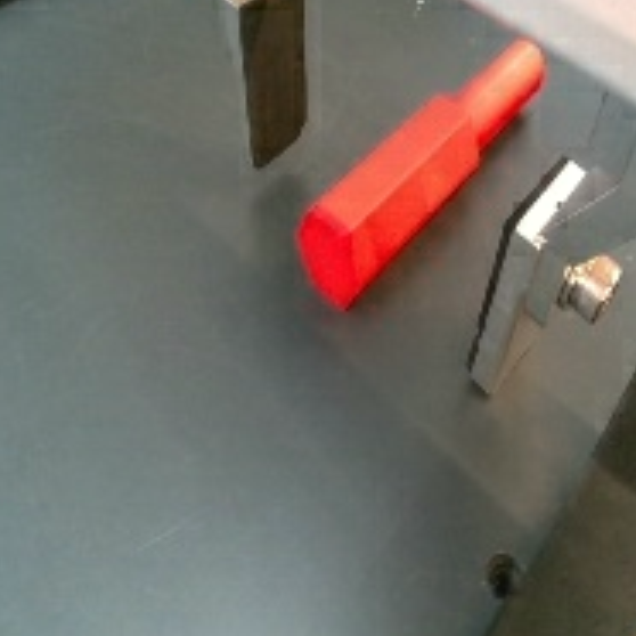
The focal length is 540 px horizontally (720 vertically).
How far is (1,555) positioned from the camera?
113mm

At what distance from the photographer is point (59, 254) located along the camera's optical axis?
0.160m

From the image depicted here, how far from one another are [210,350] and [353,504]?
0.161 feet

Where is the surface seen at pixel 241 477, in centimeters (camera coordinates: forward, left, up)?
(12.0, 1.7, -2.7)

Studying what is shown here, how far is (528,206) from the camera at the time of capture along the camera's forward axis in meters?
0.105

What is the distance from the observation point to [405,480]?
4.63 inches

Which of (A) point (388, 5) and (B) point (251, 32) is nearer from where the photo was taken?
(B) point (251, 32)

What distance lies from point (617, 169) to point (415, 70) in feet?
0.423

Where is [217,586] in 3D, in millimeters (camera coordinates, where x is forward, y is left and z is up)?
(107, 20, -41)

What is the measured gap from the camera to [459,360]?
134 mm

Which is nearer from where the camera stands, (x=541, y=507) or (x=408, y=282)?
(x=541, y=507)

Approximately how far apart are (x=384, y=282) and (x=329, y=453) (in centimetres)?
4.4

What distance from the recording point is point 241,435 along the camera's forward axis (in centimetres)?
12.6

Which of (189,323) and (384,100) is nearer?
(189,323)

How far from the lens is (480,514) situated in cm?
11.2

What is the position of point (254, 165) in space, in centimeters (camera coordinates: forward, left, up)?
(16.8, 1.9, 3.5)

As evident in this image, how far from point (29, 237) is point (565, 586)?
6.30 inches

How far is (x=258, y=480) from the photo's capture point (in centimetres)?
11.9

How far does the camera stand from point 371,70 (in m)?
0.207

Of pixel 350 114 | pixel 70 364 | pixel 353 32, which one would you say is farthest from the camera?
pixel 353 32

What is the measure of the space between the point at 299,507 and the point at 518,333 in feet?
0.185

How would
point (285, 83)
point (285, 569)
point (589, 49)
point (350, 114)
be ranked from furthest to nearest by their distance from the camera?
1. point (350, 114)
2. point (285, 83)
3. point (285, 569)
4. point (589, 49)

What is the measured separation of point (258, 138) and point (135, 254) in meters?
0.045
